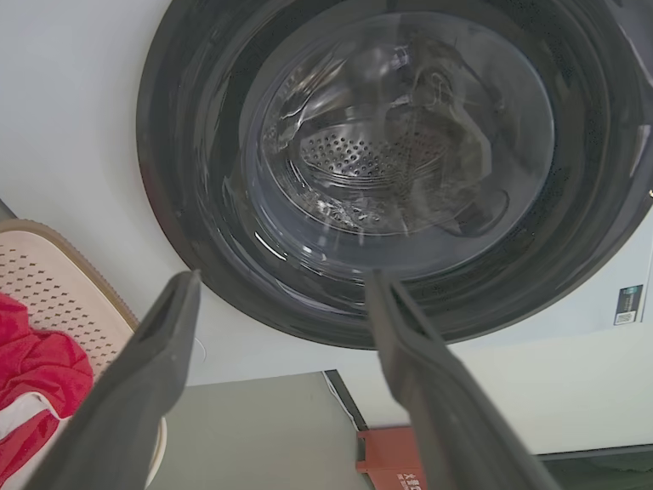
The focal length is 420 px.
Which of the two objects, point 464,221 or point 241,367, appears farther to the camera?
point 241,367

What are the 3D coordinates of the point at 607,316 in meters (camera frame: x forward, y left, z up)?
(0.568, -0.363, -0.094)

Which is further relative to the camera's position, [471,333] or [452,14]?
[471,333]

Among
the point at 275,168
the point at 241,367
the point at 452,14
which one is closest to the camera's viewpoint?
the point at 452,14

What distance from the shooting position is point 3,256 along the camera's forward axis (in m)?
0.410

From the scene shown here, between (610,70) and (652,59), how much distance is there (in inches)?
1.40

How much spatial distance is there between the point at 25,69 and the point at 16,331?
0.289 metres

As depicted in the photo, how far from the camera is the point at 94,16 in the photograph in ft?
1.256

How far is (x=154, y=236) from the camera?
1.724 ft

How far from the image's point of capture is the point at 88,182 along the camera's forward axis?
1.593 ft

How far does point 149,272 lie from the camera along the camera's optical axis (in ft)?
1.839

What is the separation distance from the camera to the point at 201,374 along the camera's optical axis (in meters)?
0.702

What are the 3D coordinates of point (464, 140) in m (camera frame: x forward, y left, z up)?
(0.468, -0.147, 0.113)

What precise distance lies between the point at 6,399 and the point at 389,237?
0.464m

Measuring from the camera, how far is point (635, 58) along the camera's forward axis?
368mm

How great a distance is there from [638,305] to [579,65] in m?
0.351

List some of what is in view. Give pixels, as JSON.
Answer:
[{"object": "orange-red box", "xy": [392, 464]}]

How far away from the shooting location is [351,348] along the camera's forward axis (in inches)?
23.82
